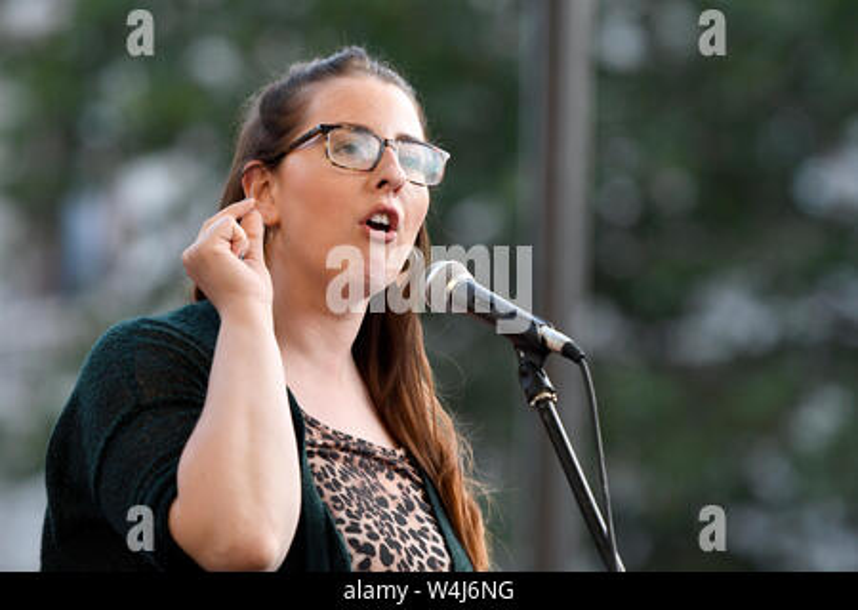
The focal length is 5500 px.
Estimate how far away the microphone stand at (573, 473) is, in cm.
512.6
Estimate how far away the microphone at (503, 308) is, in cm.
516.5
